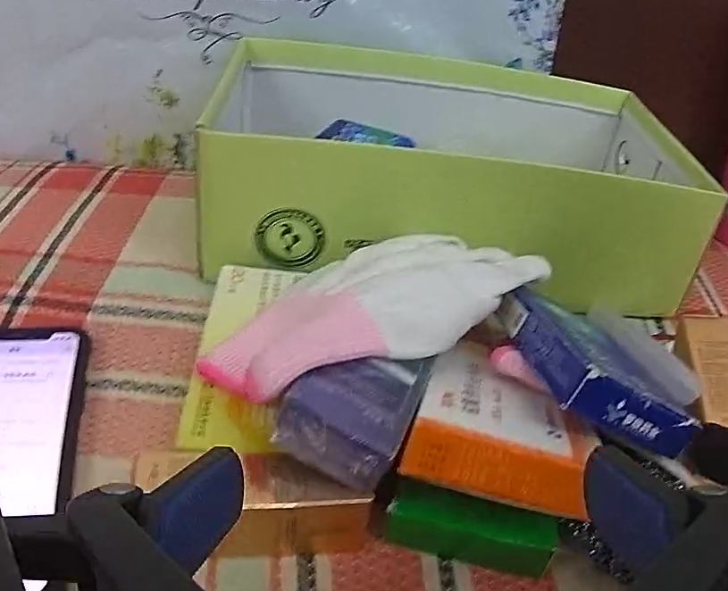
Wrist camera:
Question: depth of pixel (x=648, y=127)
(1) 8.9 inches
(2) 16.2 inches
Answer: 2

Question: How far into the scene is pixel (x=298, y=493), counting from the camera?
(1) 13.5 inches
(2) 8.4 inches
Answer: 2

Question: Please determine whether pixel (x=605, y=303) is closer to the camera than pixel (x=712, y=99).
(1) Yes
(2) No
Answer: 1

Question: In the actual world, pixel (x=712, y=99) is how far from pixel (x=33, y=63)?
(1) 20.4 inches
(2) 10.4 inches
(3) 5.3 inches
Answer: 1

